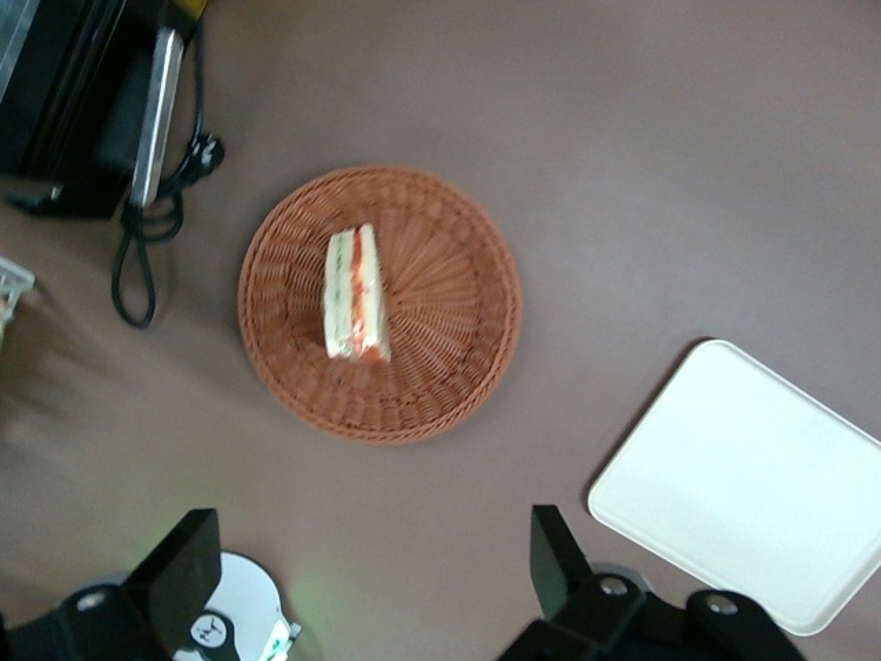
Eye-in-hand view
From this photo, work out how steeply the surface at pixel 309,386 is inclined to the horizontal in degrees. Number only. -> 47
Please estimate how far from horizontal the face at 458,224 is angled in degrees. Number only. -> 55
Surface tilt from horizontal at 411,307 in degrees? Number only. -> 1
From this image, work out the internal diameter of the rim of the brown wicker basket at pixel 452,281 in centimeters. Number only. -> 28
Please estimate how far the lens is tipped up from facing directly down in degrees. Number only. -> 11
